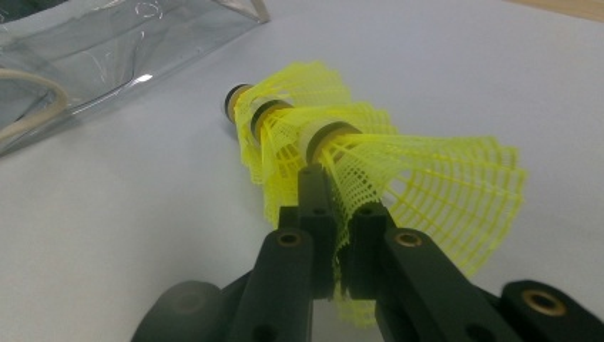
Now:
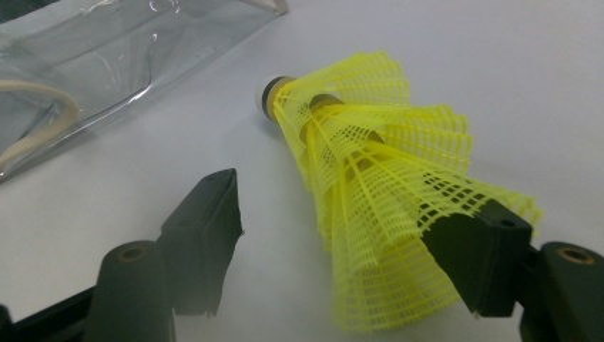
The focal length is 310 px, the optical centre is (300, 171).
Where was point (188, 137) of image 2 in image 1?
[161, 127]
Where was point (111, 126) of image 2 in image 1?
[96, 115]
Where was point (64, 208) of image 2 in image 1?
[48, 183]
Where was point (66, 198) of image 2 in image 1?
[50, 175]
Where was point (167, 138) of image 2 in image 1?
[143, 128]
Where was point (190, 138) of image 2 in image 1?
[162, 129]
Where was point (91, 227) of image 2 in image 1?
[69, 199]
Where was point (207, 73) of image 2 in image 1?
[186, 73]
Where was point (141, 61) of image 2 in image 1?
[129, 60]
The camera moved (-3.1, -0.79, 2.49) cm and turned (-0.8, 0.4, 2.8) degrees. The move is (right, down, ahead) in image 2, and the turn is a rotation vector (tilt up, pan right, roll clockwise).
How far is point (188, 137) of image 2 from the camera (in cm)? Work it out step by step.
Same point in image 1: (161, 127)
Lens distortion: small
With the camera's turn undone = (161, 127) rotated by (0.8, -0.4, -2.8) degrees = (156, 129)
Shift in x = 156 - 188 = -32 px
Pixels from centre = 156 - 300 = -144 px
Depth = (focal length × move right - pixels from centre × move ahead) / shift = (310 × (-3.1) - (-144) × 2.49) / (-32) = (-961 - (-358.56)) / (-32) = -602.44 / (-32) = 18.8 cm
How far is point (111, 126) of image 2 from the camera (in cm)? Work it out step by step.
Same point in image 1: (96, 115)
Lens distortion: small
With the camera's turn undone = (96, 115) rotated by (0.8, -0.4, -2.8) degrees = (90, 120)
Shift in x = 90 - 111 = -21 px
Pixels from centre = 90 - 300 = -210 px
Depth = (focal length × move right - pixels from centre × move ahead) / shift = (310 × (-3.1) - (-210) × 2.49) / (-21) = (-961 - (-522.9)) / (-21) = -438.1 / (-21) = 20.9 cm
